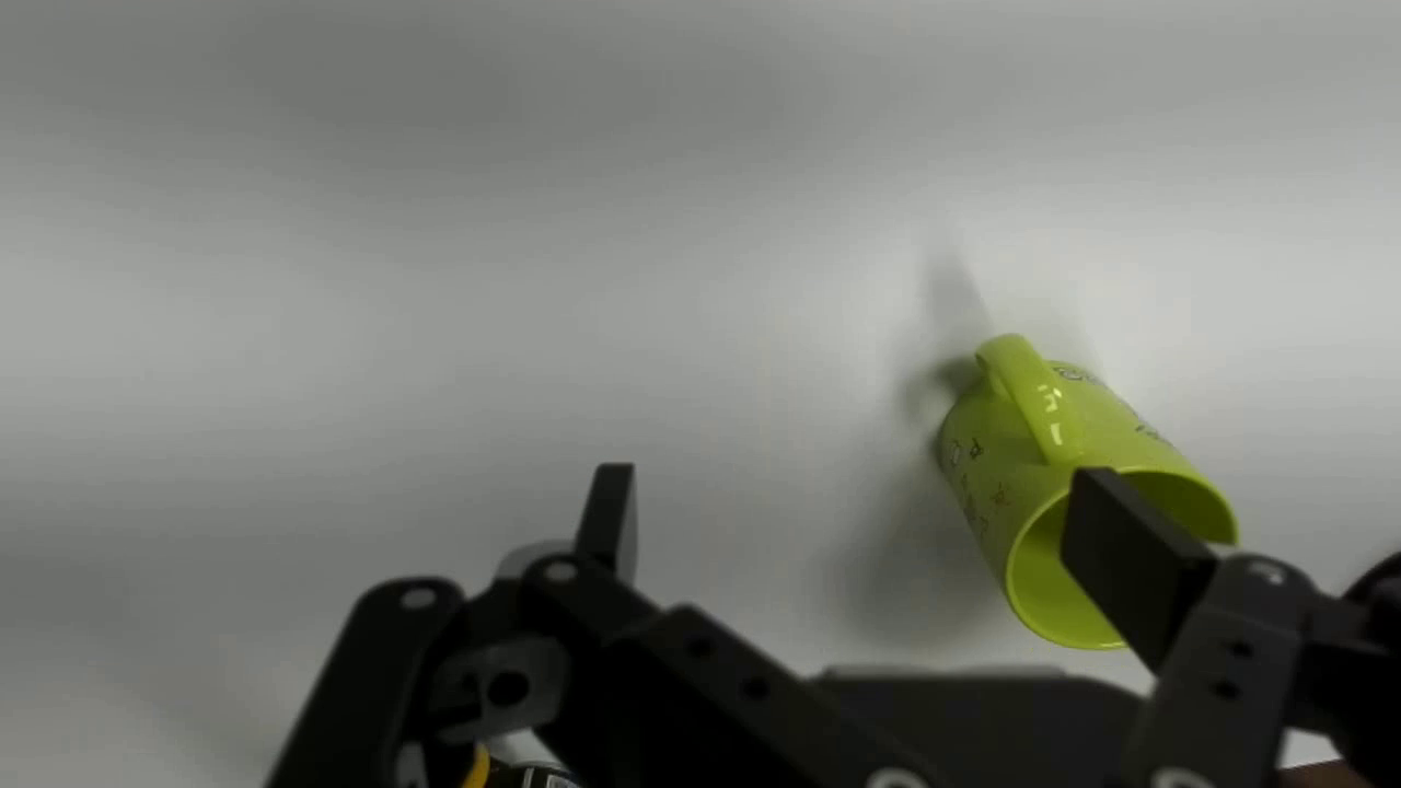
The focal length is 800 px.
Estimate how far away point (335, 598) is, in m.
0.43
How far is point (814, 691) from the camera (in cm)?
8.6
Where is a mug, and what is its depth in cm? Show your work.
Location: (991, 476)
Edge pixels: (983, 551), (1134, 412)
Apparent size = sqrt((1134 - 983)^2 + (551 - 412)^2) = 205 px
True size: about 7.9 cm
Distance from the camera = focal length * true size / apparent size = 800 * 7.9 / 205 = 30.8 cm
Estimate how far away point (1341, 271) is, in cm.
34.5
